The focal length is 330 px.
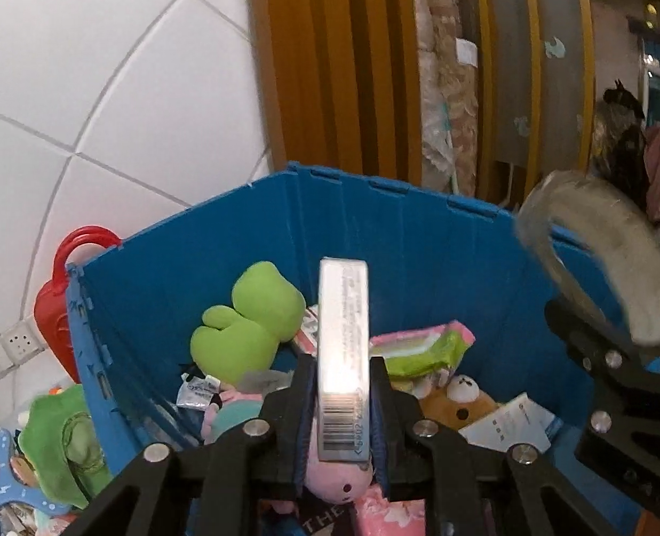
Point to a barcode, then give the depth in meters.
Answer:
[343,422], 0.102 meters

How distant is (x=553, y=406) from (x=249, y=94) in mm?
790

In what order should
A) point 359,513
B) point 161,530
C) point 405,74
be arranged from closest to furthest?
point 161,530 < point 359,513 < point 405,74

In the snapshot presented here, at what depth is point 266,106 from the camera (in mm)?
633

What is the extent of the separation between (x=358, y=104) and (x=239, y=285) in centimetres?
51.8

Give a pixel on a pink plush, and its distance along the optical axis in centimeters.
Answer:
(339, 481), 22.4 centimeters

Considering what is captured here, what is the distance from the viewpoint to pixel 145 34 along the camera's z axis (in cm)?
43.3

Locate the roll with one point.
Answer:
(601, 252)

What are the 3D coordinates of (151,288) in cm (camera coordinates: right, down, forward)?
(-24.5, 2.7, 40.4)

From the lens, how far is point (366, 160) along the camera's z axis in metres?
0.786

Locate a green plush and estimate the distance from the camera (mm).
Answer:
[254, 327], 446 mm

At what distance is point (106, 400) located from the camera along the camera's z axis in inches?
5.79

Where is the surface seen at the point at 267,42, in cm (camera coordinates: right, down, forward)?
(-12.6, -45.0, 53.2)

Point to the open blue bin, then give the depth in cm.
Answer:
[392, 185], 38.3 cm

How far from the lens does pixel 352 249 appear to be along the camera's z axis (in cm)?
47.5

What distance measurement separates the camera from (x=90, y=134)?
1.460 feet

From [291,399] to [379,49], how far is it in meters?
0.809

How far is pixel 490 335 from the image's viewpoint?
353 mm

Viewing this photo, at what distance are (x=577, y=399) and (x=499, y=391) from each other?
0.113 meters

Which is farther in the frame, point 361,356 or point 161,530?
point 361,356

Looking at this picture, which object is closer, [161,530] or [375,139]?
[161,530]

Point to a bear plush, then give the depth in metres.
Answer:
[462, 396], 0.314 metres

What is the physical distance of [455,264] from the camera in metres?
0.356
